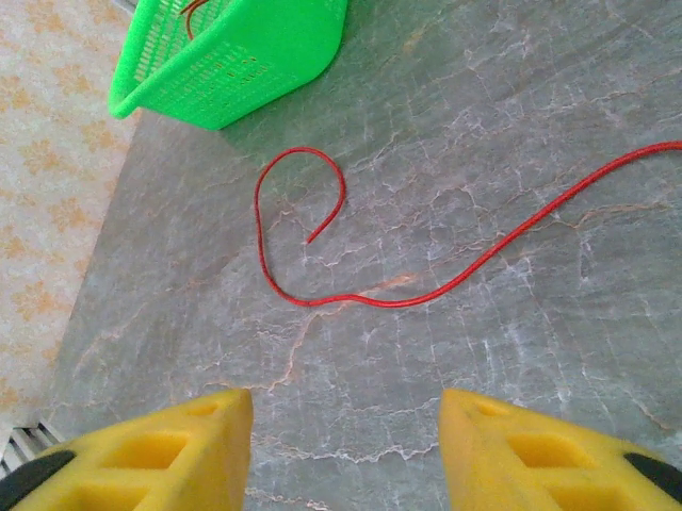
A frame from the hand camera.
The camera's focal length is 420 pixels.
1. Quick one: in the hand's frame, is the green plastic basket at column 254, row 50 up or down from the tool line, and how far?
up: 73 millimeters
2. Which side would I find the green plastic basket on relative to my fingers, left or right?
left
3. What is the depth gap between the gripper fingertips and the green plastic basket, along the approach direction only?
~261 millimeters
